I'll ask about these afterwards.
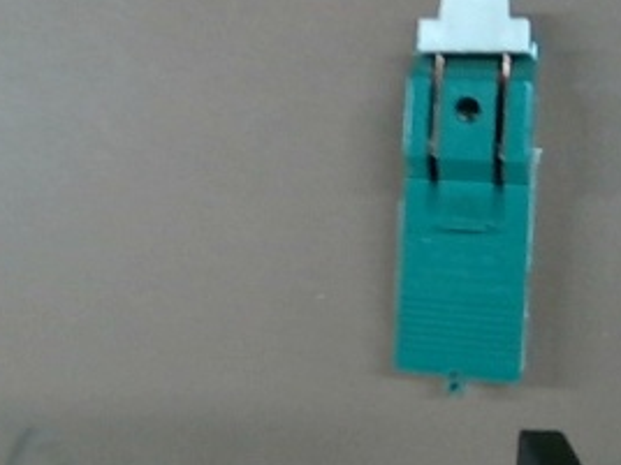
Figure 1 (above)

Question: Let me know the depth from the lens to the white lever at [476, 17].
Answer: Around 305 millimetres.

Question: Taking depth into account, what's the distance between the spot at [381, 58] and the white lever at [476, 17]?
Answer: roughly 53 millimetres

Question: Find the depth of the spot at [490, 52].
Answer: The depth is 300 millimetres.

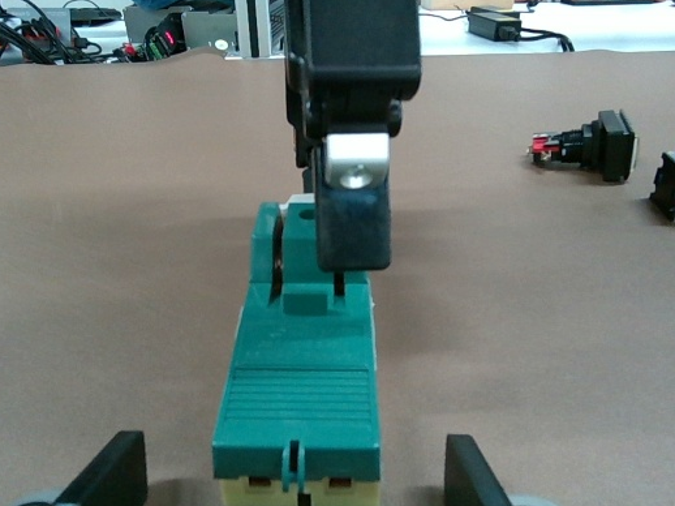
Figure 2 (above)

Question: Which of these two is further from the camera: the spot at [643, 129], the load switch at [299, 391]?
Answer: The spot at [643, 129] is further away.

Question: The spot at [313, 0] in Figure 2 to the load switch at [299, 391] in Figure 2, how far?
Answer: Looks like 99 millimetres.

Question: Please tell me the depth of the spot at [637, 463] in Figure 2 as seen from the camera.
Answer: Roughly 153 millimetres from the viewpoint.

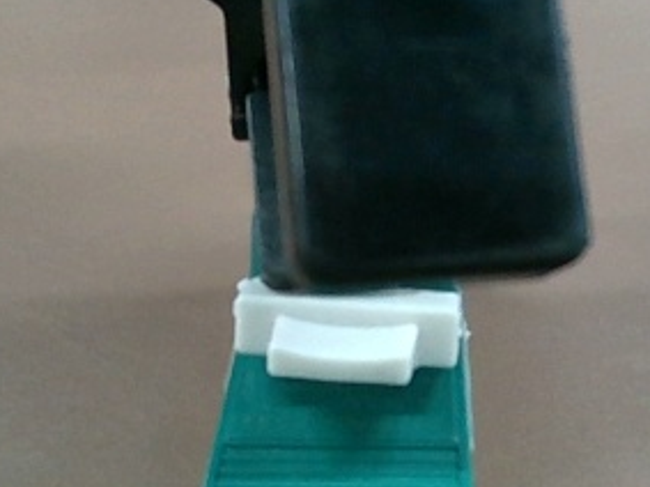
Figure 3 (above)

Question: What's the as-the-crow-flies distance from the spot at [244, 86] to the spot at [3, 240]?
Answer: That's roughly 134 millimetres.

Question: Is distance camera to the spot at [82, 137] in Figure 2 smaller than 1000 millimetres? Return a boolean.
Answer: true

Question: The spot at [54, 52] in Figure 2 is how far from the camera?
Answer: Looks like 695 millimetres.

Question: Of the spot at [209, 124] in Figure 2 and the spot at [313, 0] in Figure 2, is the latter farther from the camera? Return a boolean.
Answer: false

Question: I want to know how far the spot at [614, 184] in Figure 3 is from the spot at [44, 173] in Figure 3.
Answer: ~187 millimetres

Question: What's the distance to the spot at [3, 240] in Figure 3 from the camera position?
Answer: Maybe 268 millimetres.

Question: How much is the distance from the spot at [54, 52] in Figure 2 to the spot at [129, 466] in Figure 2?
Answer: The distance is about 733 millimetres.

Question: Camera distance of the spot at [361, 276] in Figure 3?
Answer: Roughly 93 millimetres.

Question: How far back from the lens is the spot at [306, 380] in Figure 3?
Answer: 159 millimetres.

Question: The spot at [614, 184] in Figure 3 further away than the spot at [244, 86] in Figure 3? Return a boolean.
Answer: true

